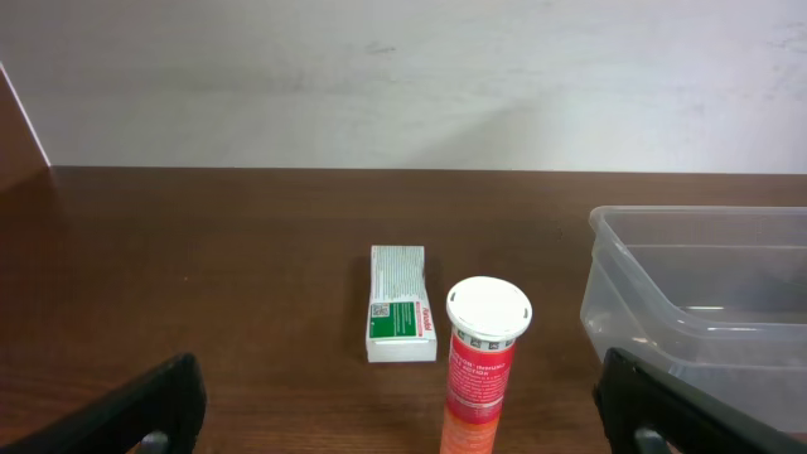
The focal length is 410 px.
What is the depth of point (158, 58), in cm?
54.9
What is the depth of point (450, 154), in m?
0.613
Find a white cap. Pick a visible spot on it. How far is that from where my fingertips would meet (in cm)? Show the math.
Where the fingertips would meet: pixel (400, 372), depth ≈ 9.5 cm
White cap: pixel (488, 304), depth ≈ 16.3 cm
Ahead = object depth - fingertip depth = 16.3 - 9.5 = 6.8 cm
Right of the fingertips ≈ 3.5 cm
Down from the fingertips ≈ -0.3 cm
Total distance = sqrt(ahead^2 + right^2 + down^2) = sqrt(6.8^2 + 3.5^2 + (-0.3)^2) = 7.7 cm
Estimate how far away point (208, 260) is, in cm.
41.8
